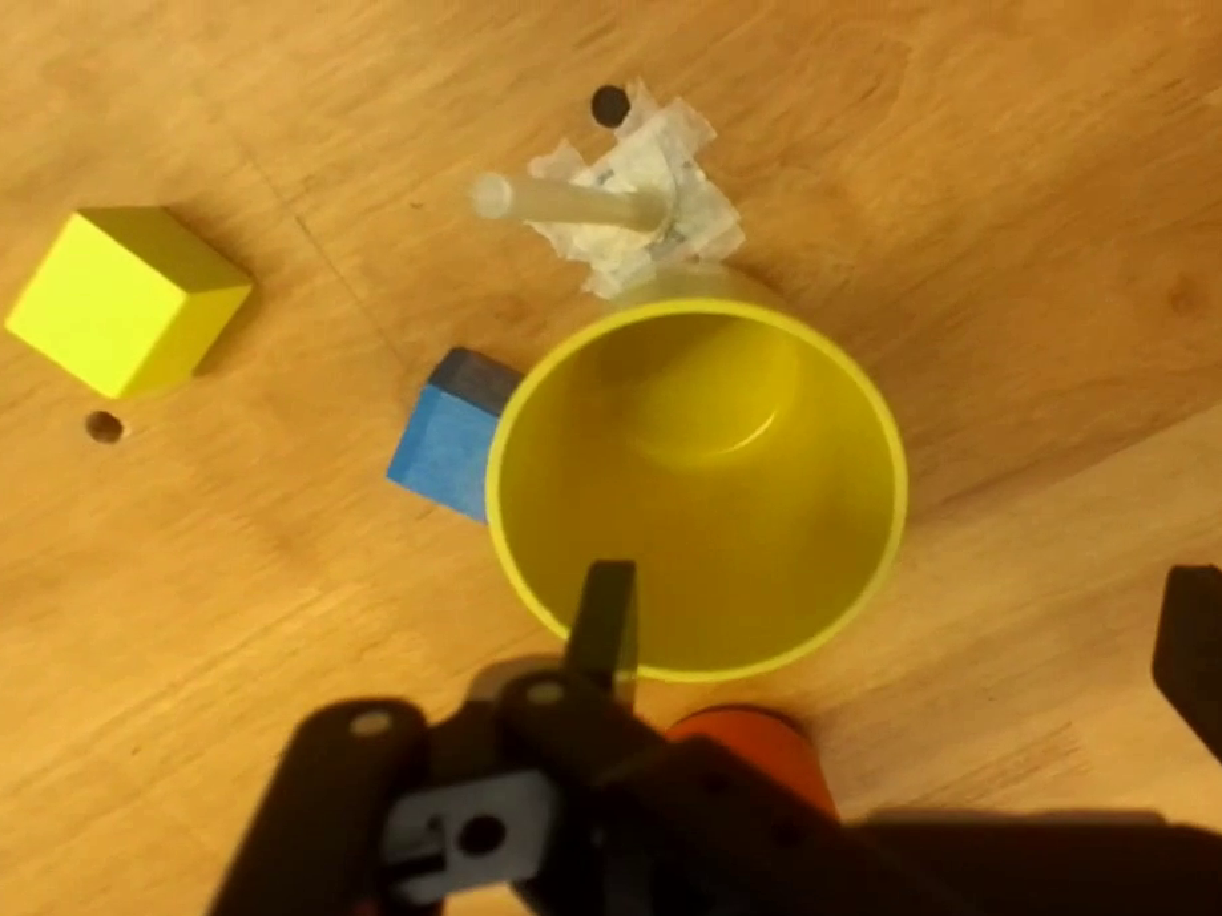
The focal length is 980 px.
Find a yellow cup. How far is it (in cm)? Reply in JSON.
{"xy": [698, 448], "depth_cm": 26.3}
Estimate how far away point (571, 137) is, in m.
0.233
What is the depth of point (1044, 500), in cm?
27.4
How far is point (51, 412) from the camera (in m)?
0.261
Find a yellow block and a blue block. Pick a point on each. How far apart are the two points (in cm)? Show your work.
Yellow block: pixel (137, 293), depth ≈ 21.9 cm
Blue block: pixel (438, 465), depth ≈ 23.7 cm
Offset in the image plane ≈ 7.3 cm
Depth offset = 23.7 − 21.9 = 1.8 cm
Distance = √(offset in the image plane² + depth offset²) = √(7.3² + 1.8²) = 7.5 cm
